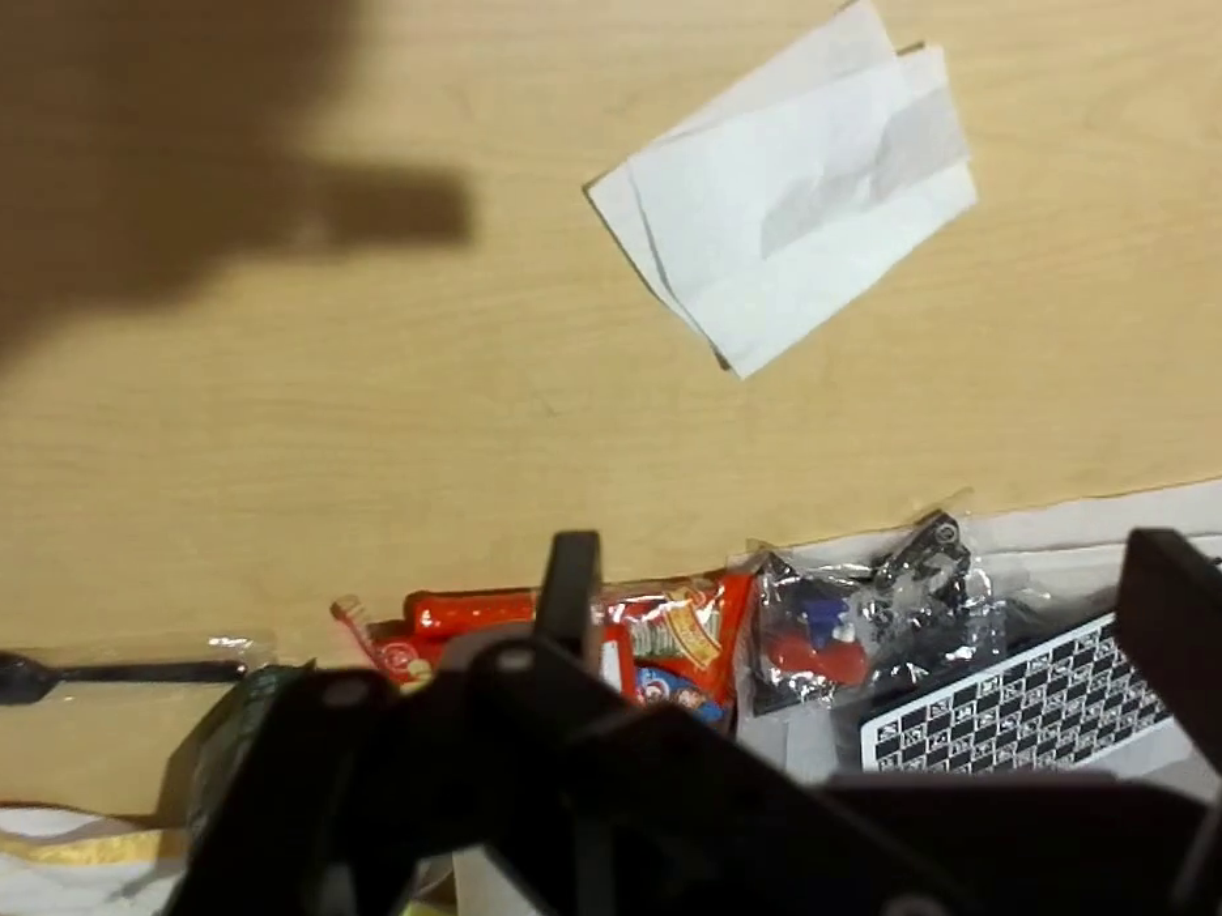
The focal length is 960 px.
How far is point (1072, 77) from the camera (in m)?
0.459
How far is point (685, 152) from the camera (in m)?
0.433
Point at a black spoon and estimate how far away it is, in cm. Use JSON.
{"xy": [109, 673], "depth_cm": 52.3}
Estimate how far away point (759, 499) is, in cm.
56.7
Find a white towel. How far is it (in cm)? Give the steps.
Location: (787, 196)
Edges: (653, 291), (947, 87)
Size in the image = √((947 − 653)² + (291 − 87)²) = 358 px
True size ≈ 16.6 cm
Depth = focal length × true size / size in the image = 960 × 16.6 / 358 = 44.5 cm
